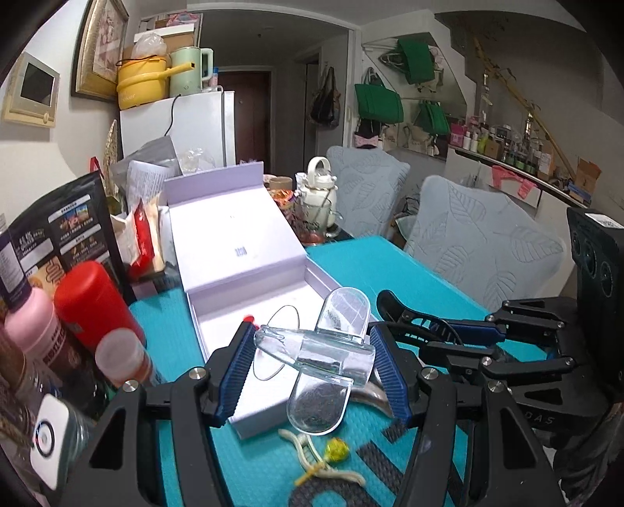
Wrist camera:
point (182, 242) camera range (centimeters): 38.2
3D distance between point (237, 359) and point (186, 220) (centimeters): 40.7
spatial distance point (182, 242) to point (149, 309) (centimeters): 13.8
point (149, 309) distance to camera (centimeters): 35.7
